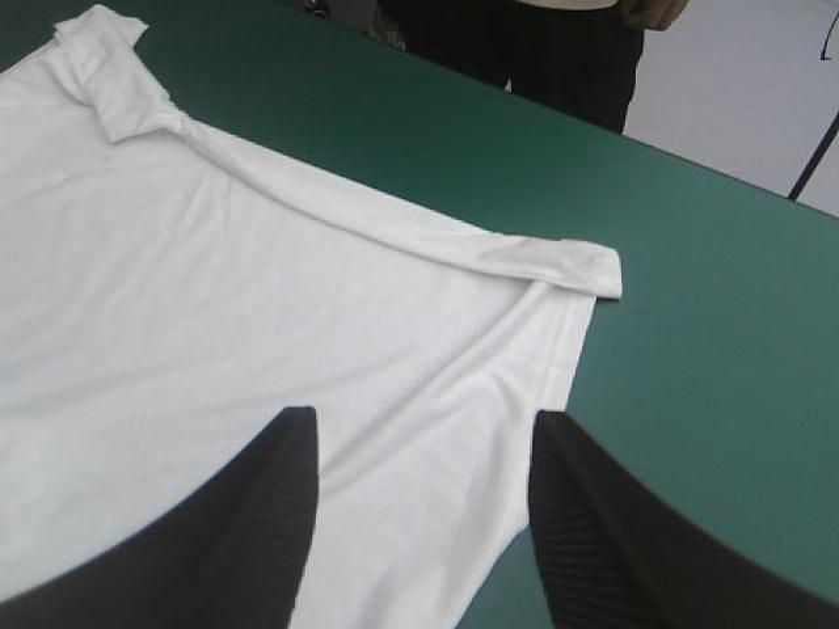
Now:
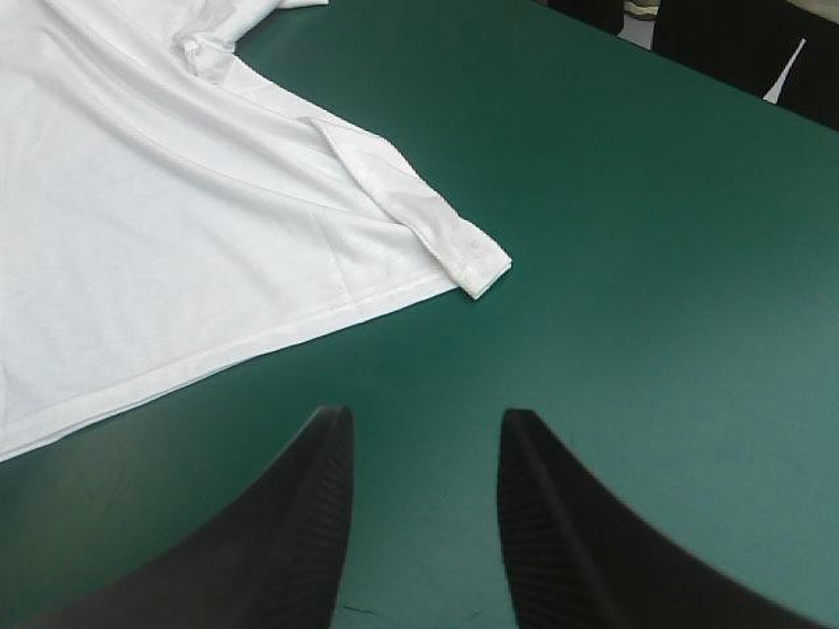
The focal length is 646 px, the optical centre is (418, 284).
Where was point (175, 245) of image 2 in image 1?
out of view
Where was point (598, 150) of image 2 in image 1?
[412, 177]
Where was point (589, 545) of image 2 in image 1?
on the gripper
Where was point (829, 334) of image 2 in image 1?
[618, 327]
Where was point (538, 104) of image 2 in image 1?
[353, 136]
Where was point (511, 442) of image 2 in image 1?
on the gripper
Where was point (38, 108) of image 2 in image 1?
out of view
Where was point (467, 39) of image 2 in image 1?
[278, 74]
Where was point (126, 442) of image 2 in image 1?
out of view
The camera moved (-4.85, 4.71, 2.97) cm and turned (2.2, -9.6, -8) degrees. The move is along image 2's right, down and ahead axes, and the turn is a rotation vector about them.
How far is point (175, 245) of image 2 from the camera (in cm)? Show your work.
Same point in image 1: out of view, so can't triangulate
Depth by eye ≈ 50.4 cm
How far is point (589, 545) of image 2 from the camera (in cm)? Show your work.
Same point in image 1: it moves with the camera, so can't triangulate
Depth by eye ≈ 7.6 cm
